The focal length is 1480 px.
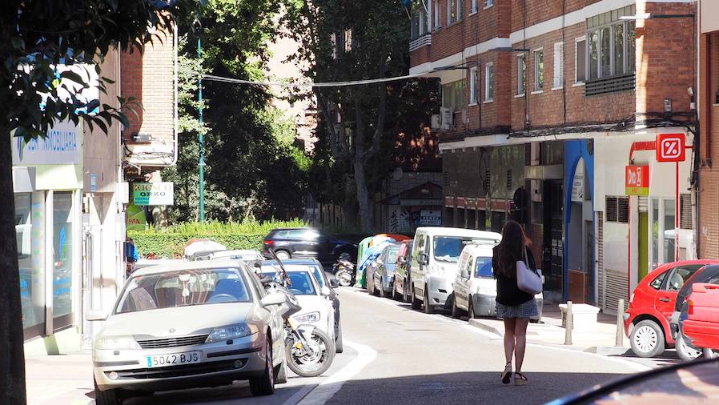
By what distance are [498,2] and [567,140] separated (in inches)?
302

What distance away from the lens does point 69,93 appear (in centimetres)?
852

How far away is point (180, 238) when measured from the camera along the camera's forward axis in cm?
6528

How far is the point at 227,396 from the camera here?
17114mm

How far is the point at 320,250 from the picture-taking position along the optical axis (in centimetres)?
6342

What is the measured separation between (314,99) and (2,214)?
62.7 meters

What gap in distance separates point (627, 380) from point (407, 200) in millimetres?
75821

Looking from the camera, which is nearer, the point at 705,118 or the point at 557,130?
the point at 705,118

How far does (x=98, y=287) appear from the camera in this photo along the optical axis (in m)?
33.4

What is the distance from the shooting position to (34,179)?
24.7 m

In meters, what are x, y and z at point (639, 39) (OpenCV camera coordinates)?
(6.36, -3.71, 33.49)

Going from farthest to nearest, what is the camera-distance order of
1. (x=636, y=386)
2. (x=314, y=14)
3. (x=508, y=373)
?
(x=314, y=14), (x=508, y=373), (x=636, y=386)

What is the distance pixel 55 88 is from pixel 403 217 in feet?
231

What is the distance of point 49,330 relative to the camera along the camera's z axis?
25890mm

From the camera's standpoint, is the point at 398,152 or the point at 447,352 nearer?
the point at 447,352

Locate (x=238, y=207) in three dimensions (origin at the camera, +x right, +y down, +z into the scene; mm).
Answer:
(-6215, 270, 76440)

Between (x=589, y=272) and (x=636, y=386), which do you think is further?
(x=589, y=272)

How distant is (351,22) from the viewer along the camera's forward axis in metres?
67.7

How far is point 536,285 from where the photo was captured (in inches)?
588

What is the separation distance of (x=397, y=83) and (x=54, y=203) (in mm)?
46198

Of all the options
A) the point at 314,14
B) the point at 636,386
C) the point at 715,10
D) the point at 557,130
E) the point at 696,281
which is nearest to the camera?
the point at 636,386

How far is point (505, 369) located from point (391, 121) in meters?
58.4

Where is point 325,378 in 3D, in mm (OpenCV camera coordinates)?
(-440, 2283, 19101)
